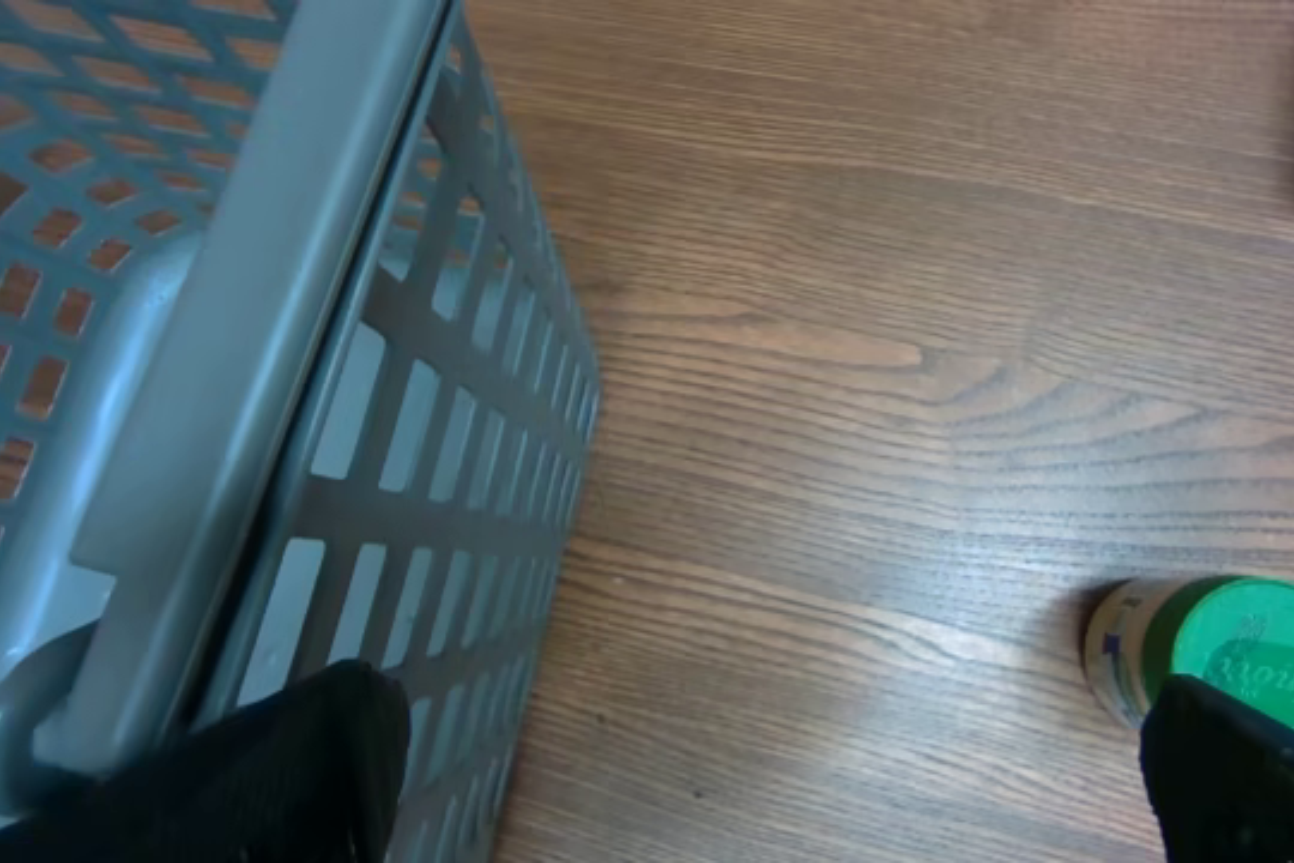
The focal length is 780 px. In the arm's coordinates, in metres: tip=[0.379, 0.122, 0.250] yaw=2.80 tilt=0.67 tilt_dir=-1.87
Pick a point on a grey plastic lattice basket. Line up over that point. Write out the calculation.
Grey plastic lattice basket: at (295, 384)
Spot straight below the gripper: (780, 632)
Offset right in the image ≈ -0.050 m
Offset up in the image ≈ 0.035 m
Image right, in the arm's axes = (cos(yaw), sin(yaw)) = (cos(2.80), sin(2.80)) = (-0.942, 0.335)
Image up, in the arm's axes = (-sin(yaw), cos(yaw)) = (-0.335, -0.942)
Move = offset right * image right + offset up * image up = -0.050 * (-0.942, 0.335) + 0.035 * (-0.335, -0.942) = (0.035, -0.050) m
New position = tip + move = (0.379, 0.122) + (0.035, -0.050) = (0.414, 0.072) m
Distance to move = sqrt(0.035^2 + (-0.050)^2) = 0.061 m
Lined up to begin with (within 0.02 m)? 0.061 >= 0.02, so no
